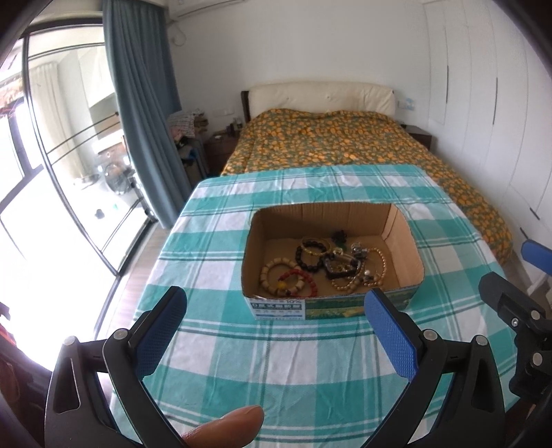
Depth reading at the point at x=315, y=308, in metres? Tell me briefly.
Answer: The camera is 0.30 metres from the point at x=315, y=308.
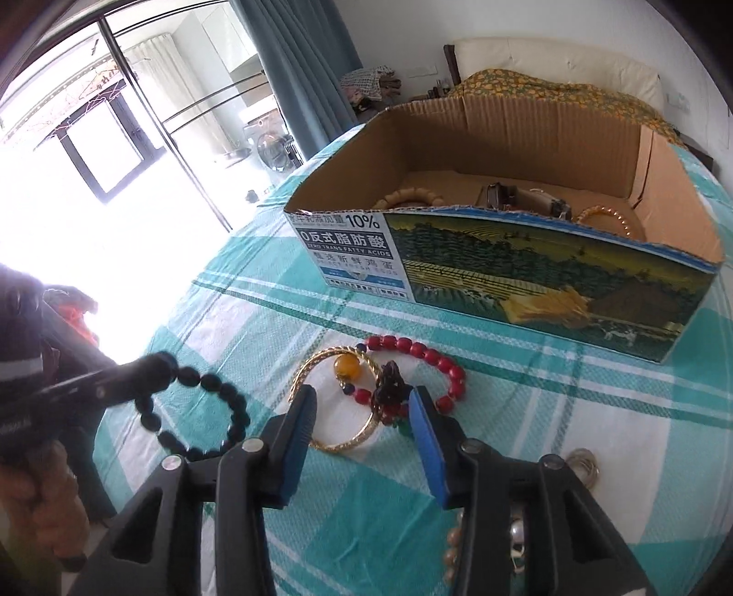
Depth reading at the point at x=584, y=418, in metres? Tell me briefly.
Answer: The camera is 0.11 metres from the point at x=584, y=418.
